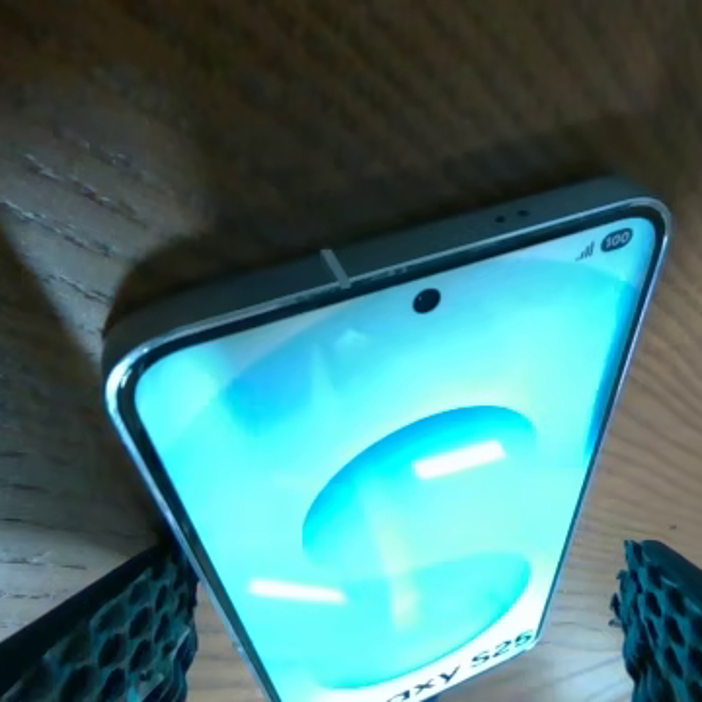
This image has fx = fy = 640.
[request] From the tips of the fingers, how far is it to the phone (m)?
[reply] ~0.035 metres
